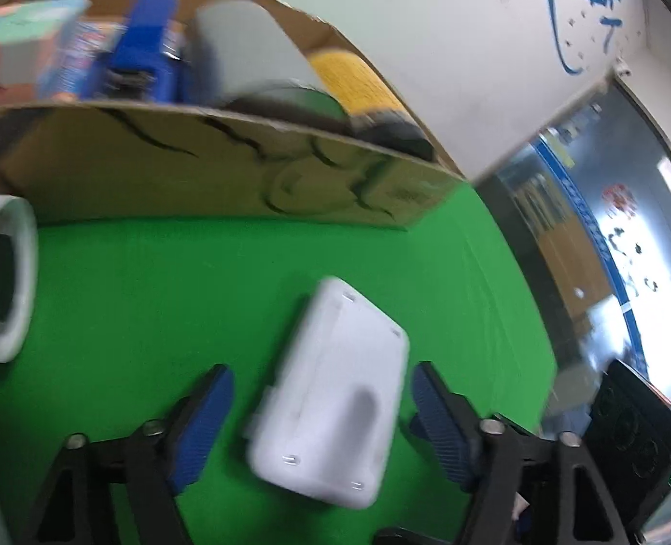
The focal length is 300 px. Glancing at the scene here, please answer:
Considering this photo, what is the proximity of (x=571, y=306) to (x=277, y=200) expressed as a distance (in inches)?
96.74

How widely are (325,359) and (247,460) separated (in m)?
0.058

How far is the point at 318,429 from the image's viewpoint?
0.108 meters

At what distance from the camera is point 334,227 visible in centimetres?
21.4

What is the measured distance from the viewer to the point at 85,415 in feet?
0.240

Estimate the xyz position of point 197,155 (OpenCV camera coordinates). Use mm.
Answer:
(-57, -50, 109)

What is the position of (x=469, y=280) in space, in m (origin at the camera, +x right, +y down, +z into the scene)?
(0.159, 0.009, 0.327)

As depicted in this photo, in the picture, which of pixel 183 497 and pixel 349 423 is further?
pixel 349 423

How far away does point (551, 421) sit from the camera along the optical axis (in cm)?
178.6

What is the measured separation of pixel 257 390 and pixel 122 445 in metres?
0.073

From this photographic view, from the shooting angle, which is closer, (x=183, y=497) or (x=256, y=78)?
(x=183, y=497)

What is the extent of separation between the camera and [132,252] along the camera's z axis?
4.63 inches

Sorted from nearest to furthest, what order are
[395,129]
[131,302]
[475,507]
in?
[475,507] < [131,302] < [395,129]

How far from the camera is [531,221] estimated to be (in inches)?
77.86

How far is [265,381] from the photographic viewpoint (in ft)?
0.427

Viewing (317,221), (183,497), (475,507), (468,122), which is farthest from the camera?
(468,122)

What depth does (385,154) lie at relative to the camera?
0.155m

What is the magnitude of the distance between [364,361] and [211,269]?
8.8 cm

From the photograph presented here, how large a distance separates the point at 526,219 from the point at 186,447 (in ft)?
8.355

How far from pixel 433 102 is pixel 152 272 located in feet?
5.108

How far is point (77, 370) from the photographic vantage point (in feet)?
0.260

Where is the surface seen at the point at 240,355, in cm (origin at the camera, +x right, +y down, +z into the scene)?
(-4.4, 3.8, 12.9)
